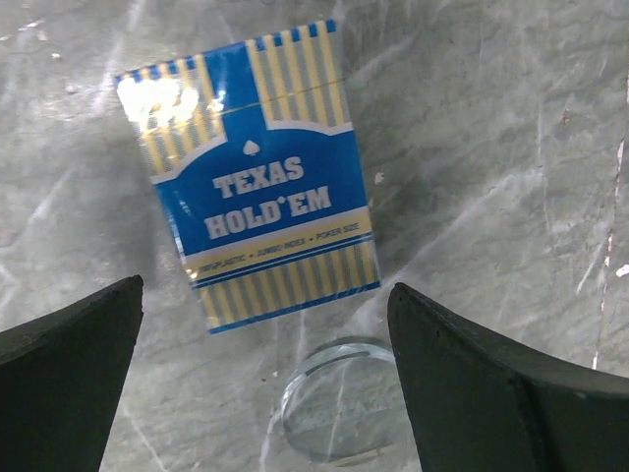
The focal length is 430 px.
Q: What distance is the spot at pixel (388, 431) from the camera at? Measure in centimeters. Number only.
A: 20.8
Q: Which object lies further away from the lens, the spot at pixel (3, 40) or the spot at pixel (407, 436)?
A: spot at pixel (407, 436)
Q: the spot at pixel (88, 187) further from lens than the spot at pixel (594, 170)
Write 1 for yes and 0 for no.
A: 0
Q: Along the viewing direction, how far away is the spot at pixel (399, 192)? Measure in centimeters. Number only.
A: 16.7
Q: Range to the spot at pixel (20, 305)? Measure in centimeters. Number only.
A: 15.2
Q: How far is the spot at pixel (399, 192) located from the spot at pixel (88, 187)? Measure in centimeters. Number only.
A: 11.4
